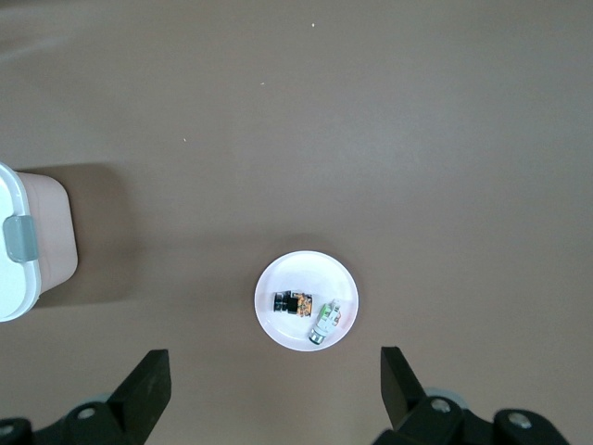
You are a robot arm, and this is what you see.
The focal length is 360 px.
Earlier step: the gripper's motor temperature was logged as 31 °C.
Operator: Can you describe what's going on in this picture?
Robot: A plain grey-brown surface is seen from above, with a round white dish holding two small bottle-like items. A pale container with a blue-grey clip is partly visible on the left. Two black gripper fingers reach in from the bottom corners.
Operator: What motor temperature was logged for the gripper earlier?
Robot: The gripper's motor temperature was logged as 31 °C.
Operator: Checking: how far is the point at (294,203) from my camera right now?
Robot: 63.9 cm.
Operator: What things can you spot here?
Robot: White plate, two small bottle-like items, pale lidded container, black gripper fingers
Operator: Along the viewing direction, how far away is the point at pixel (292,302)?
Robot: 63.1 cm.
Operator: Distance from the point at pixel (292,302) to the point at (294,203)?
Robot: 17.5 cm.
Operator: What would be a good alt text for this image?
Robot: Overhead view of a robot gripper near a white plate with two small bottle-like items on it.
